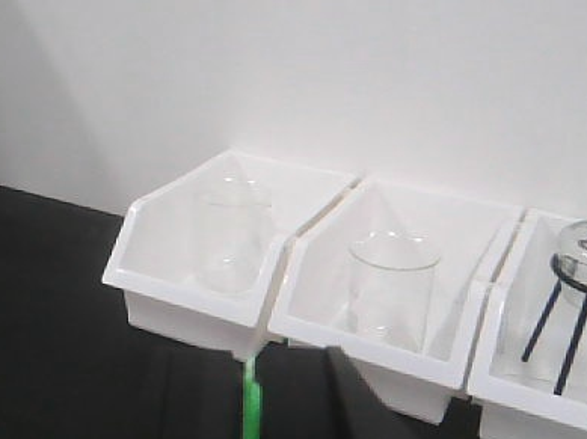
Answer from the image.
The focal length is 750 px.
* **line length the surface at (x=310, y=402) to the surface at (x=62, y=276):** 70 cm.
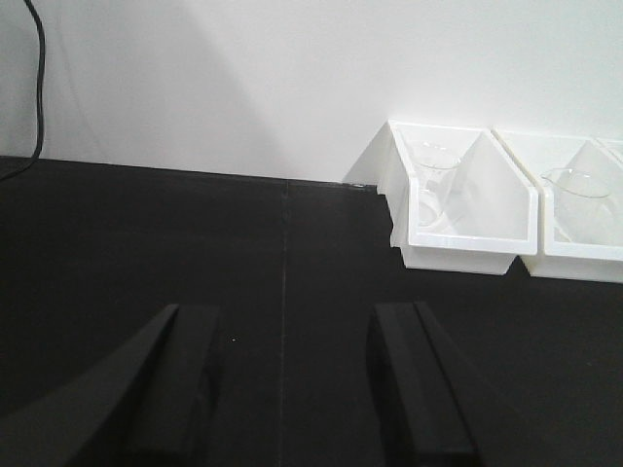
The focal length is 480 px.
* **line length the surface at (x=470, y=173) to the surface at (x=476, y=66):** 15 cm.
